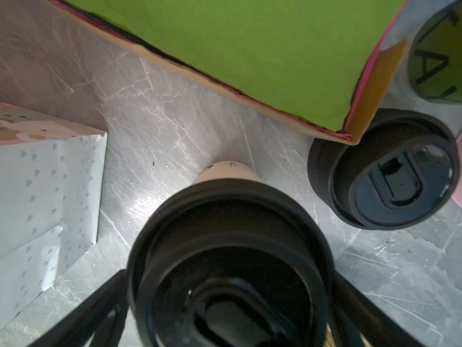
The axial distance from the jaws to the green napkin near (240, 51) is 8.0 centimeters.
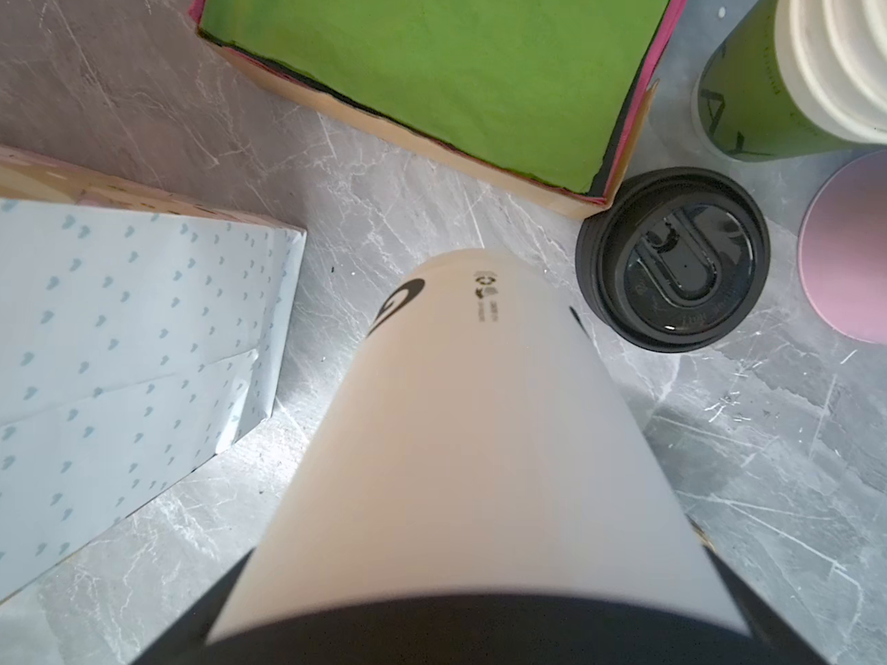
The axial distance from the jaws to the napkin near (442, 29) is 19.5 centimeters.
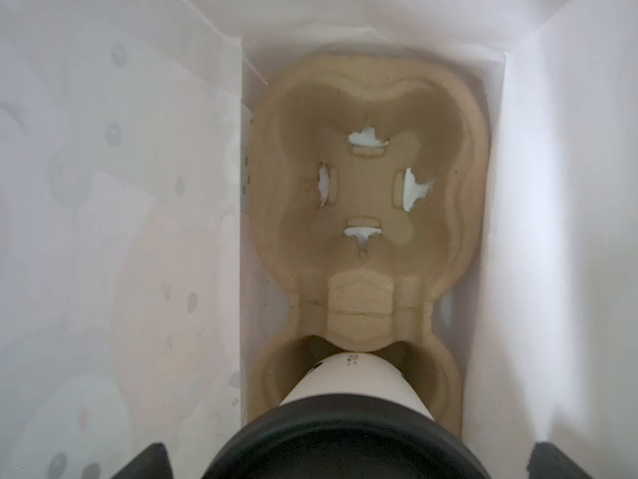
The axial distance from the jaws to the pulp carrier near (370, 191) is 10.3 centimeters.
